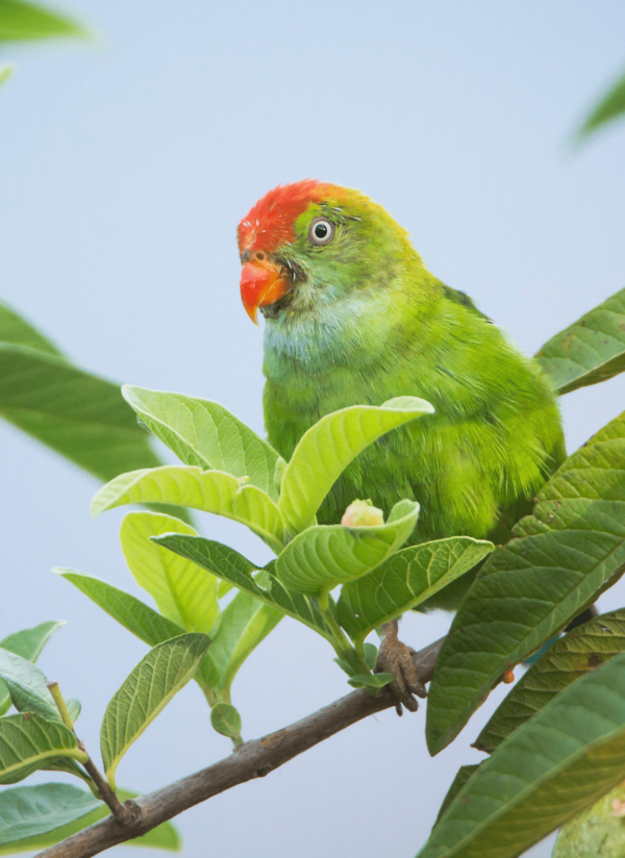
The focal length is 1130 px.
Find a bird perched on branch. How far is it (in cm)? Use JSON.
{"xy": [384, 354], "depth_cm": 26.2}
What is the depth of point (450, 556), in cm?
18.5
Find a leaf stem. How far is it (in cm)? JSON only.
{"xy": [92, 767], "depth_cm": 19.9}
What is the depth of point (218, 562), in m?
0.186
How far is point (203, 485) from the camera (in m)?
0.179
